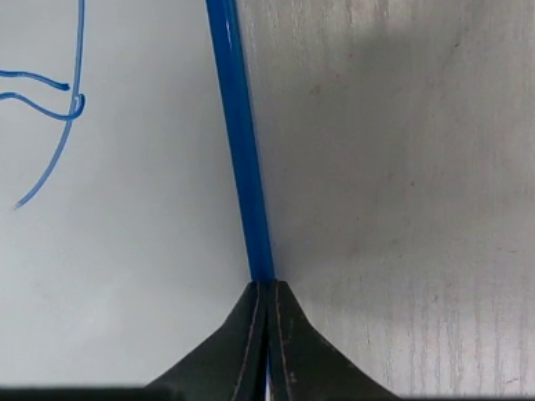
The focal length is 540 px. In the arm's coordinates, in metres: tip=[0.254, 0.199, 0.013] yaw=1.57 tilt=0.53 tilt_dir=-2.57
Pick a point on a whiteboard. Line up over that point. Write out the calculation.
Whiteboard: pixel (91, 284)
Spot straight below the gripper: (273, 286)
Error right in the image ≈ -0.061 m
Error up in the image ≈ -0.009 m
Image right, in the arm's axes = (cos(yaw), sin(yaw)) = (cos(1.57), sin(1.57)) = (0.001, 1.000)
Image up, in the arm's axes = (-sin(yaw), cos(yaw)) = (-1.000, 0.001)
Move = error right × image right + error up × image up = -0.061 × (0.001, 1.000) + (-0.009) × (-1.000, 0.001) = (0.009, -0.061) m
Goal = tip + move = (0.254, 0.199) + (0.009, -0.061) = (0.263, 0.138) m
Length of the move = √(0.009² + (-0.061)²) = 0.062 m
Lined up to begin with (within 0.02 m)? 0.062 ≥ 0.02, so no
